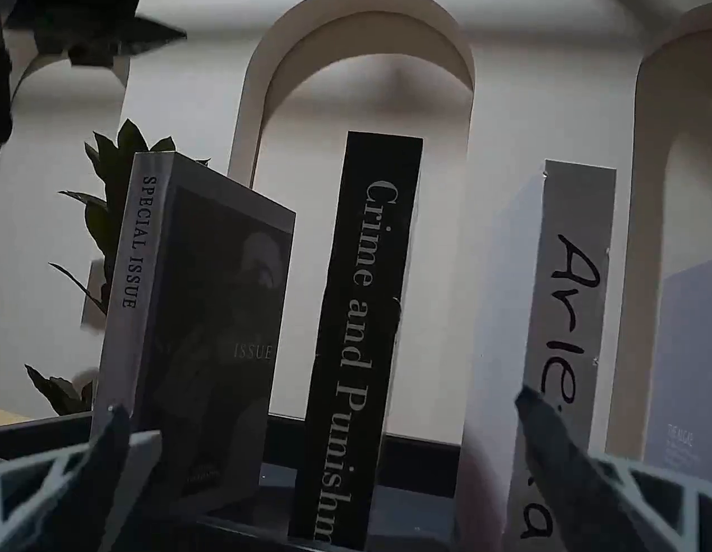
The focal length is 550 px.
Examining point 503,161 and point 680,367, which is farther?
point 503,161

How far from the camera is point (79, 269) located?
2140mm

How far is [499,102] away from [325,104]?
0.665m

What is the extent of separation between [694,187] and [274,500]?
178.9cm

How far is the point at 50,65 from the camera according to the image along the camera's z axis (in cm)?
234.4

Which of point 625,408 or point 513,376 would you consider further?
point 625,408

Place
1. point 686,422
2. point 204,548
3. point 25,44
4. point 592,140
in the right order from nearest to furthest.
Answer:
point 204,548, point 686,422, point 592,140, point 25,44

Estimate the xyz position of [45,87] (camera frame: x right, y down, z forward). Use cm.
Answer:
(-140.5, -85.9, 233.2)

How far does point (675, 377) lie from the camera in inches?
14.99

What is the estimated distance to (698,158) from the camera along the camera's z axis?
68.28 inches

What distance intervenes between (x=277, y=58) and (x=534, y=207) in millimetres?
1956

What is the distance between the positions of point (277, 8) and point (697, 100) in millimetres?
1490

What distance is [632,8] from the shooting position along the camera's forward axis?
1.655 metres

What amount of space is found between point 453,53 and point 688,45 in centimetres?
81.8

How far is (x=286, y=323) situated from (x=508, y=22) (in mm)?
1262

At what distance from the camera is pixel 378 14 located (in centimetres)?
204.2

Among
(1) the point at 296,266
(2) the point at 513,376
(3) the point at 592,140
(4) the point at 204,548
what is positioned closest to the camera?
(4) the point at 204,548

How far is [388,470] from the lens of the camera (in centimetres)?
58.0

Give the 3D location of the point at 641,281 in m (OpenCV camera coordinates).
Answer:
(0.918, 0.017, 1.720)

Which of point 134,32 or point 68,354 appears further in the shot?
point 68,354

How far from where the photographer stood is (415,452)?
57.7 centimetres

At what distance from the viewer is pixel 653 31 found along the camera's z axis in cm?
163.2

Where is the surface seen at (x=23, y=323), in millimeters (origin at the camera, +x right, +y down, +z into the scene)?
(-1394, 195, 2168)
